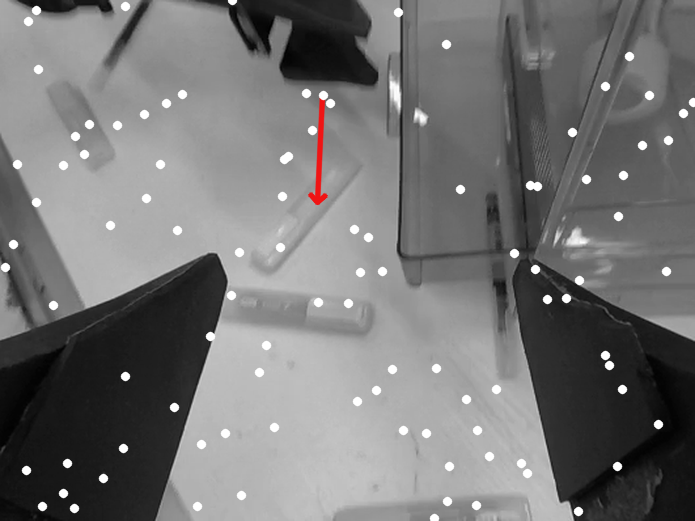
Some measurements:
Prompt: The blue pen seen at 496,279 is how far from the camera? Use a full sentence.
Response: The distance from the camera to the blue pen seen at 496,279 is 37.9 cm.

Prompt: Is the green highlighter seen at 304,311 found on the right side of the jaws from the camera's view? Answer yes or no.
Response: No

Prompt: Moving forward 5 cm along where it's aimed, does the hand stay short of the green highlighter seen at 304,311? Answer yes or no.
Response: Yes

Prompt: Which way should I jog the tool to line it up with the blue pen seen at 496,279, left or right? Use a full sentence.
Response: To line up with the blue pen seen at 496,279, the gripper must shift right.

